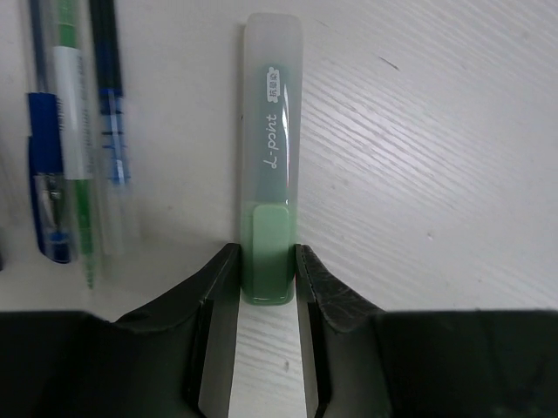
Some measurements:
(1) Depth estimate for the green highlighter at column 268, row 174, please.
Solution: I'd estimate 13.8 cm.
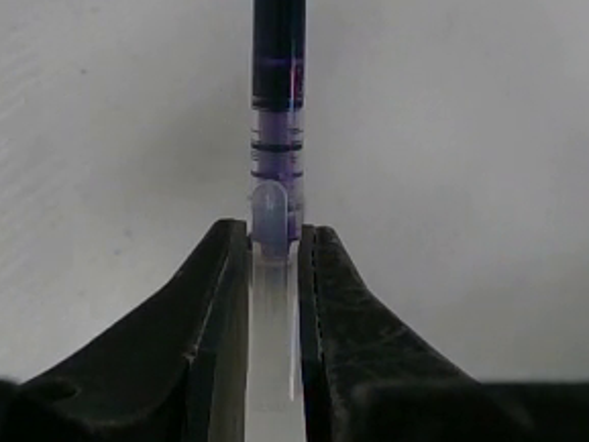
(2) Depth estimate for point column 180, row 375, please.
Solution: I'd estimate 8.0 cm.
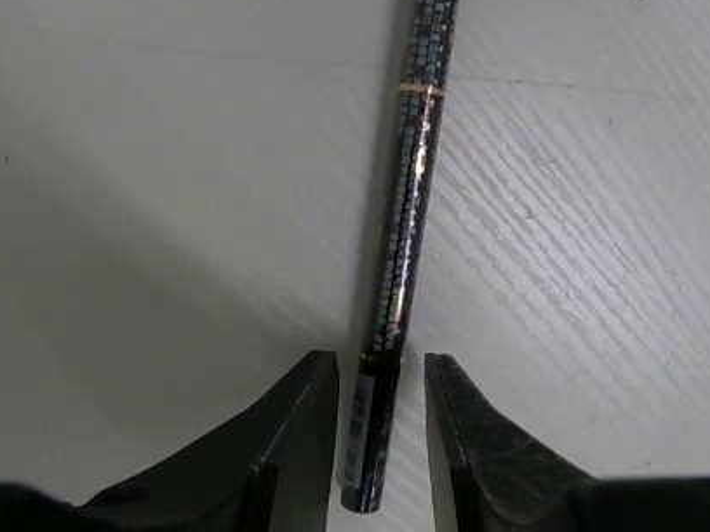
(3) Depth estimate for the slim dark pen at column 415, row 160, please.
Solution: I'd estimate 14.4 cm.
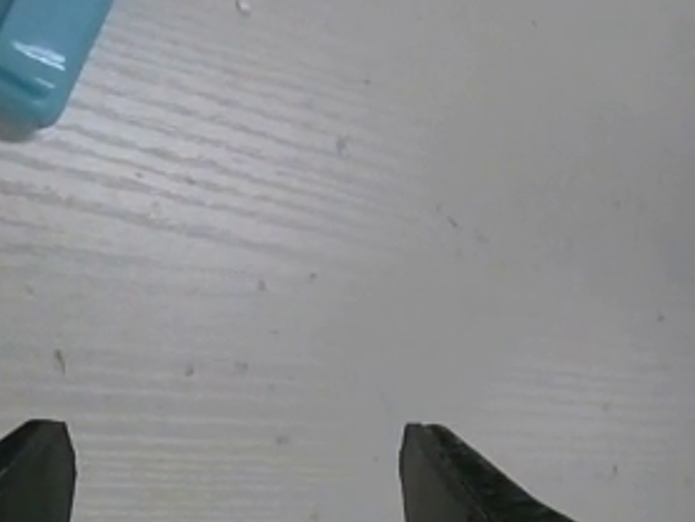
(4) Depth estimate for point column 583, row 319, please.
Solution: I'd estimate 29.2 cm.
